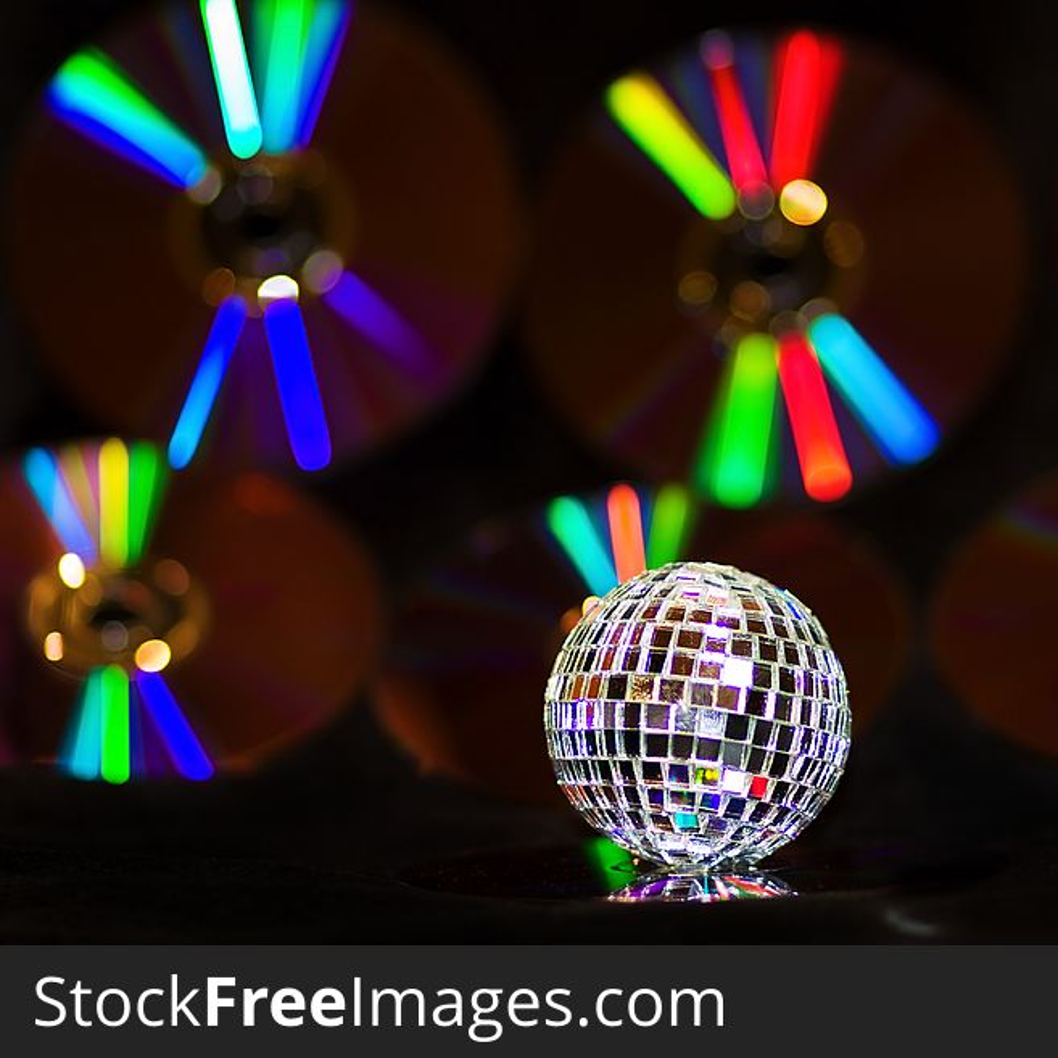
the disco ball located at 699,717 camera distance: 18.8 inches
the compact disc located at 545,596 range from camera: 24.7 inches
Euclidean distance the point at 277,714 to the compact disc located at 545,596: 2.7 inches
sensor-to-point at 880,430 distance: 25.9 inches
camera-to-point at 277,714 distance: 24.5 inches
